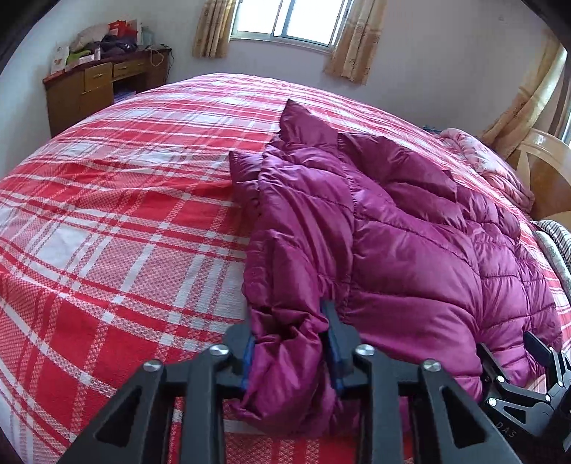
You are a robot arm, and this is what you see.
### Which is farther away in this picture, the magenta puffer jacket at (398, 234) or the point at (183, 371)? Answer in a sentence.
Of the magenta puffer jacket at (398, 234) and the point at (183, 371), the one farther from the camera is the magenta puffer jacket at (398, 234).

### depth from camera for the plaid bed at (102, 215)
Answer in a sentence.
The depth at the plaid bed at (102, 215) is 0.145 meters.

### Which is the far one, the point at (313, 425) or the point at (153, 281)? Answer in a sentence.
For the point at (313, 425) versus the point at (153, 281), the deeper object is the point at (153, 281).

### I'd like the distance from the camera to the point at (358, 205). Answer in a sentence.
The camera sees the point at (358, 205) at a depth of 0.145 meters.

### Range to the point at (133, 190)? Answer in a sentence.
The camera is separated from the point at (133, 190) by 0.173 meters.

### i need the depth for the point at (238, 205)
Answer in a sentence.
In camera coordinates, the point at (238, 205) has a depth of 0.193 meters.

